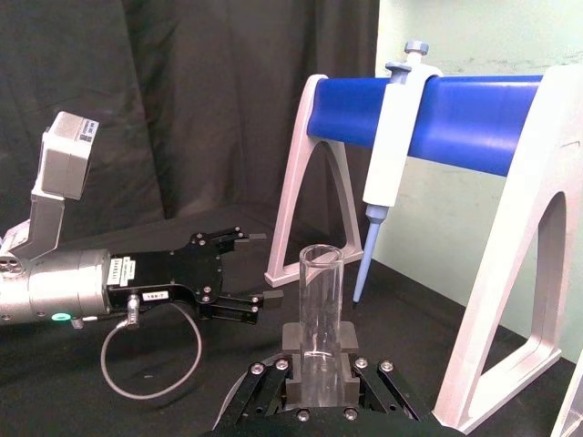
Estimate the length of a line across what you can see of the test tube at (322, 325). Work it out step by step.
Actual span ≈ 1.5 cm
Edges: (301, 325), (339, 325)
Span in pixels = 339 − 301 = 38 px
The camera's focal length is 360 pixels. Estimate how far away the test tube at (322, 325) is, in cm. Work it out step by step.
Depth = focal length × actual span ÷ span in pixels = 360 × 1.5 ÷ 38 = 14.2 cm
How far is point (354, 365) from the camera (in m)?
0.140
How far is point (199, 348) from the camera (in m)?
0.328
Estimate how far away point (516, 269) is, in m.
0.244
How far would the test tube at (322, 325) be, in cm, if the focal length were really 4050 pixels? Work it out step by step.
Depth = focal length × actual span ÷ span in pixels = 4050 × 1.5 ÷ 38 = 159.9 cm
